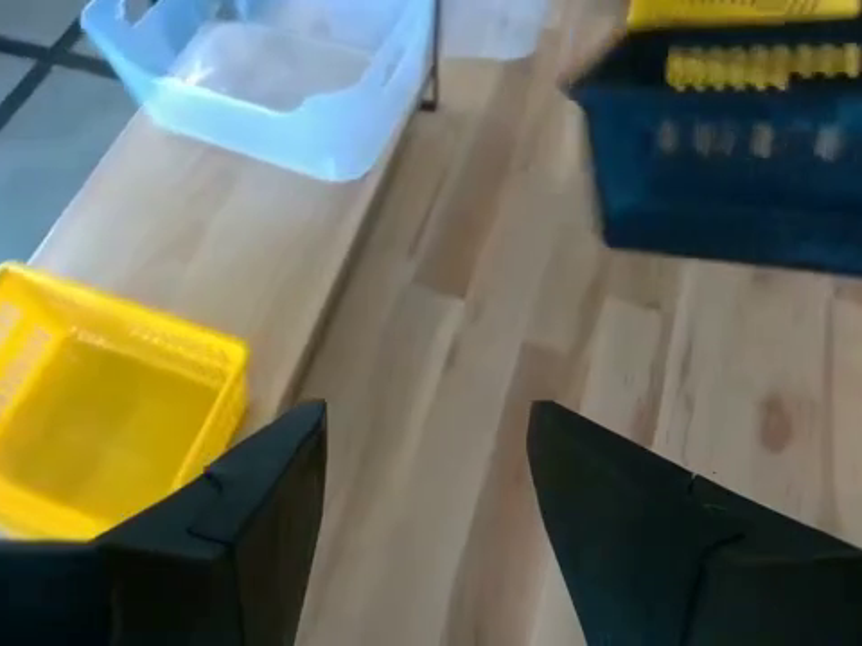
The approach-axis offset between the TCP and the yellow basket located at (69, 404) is 0.206 m.
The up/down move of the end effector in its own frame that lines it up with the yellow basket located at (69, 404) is 0.102 m down.
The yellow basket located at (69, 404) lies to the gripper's left.
